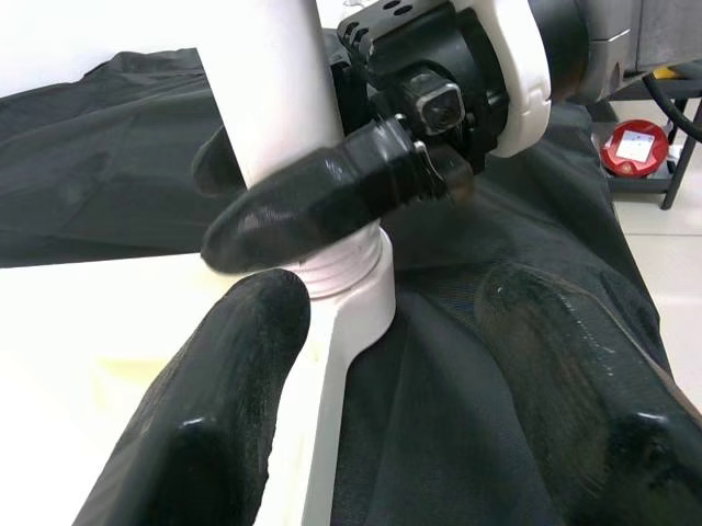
Question: What is the distance between the camera and the point at (x=46, y=149)? No need to be exact. Say it as you would aloud.
Answer: Thirty-eight centimetres

Question: Could you estimate how much farther the point at (x=359, y=409) is from the camera than the point at (x=275, y=336)? No need to be exact. Say it as you would aloud.
Answer: Nine centimetres

Question: Please determine how far apart the point at (x=376, y=480) and the point at (x=359, y=409) are. No need to be exact. Say it as you would aloud.
Answer: Three centimetres

Question: Checking: how far is the point at (x=122, y=181) from my camera right now? No need to be exact. Say it as you would aloud.
Answer: Thirty-two centimetres

Question: Quick one: the point at (x=376, y=480) or the point at (x=336, y=156), which is farther out from the camera?
Answer: The point at (x=376, y=480)

Question: What distance separates the point at (x=573, y=502) from the camera? No need to be exact. Say it as you would aloud.
Answer: Six centimetres

Question: Estimate the true distance between the point at (x=122, y=181) and the point at (x=573, y=502). No need to be exact. Say it as you would aloud.
Answer: Thirty-three centimetres

Question: dist the point at (x=336, y=156) to the point at (x=275, y=336)? No need to be exact. Say it as you would aloud.
Answer: Six centimetres

